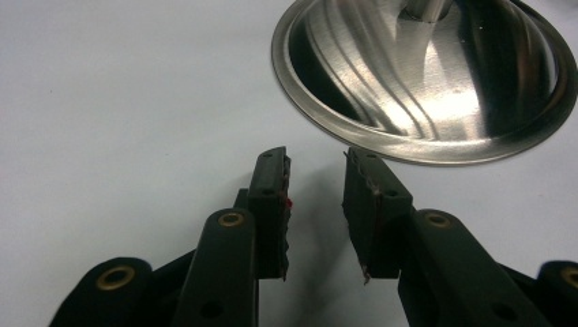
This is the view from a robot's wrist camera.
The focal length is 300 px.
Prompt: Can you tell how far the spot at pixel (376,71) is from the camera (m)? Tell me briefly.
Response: About 0.140m from the camera.

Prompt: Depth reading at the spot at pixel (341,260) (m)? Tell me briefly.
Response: Roughly 0.102m from the viewpoint.

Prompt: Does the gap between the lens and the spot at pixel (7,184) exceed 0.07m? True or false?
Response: true

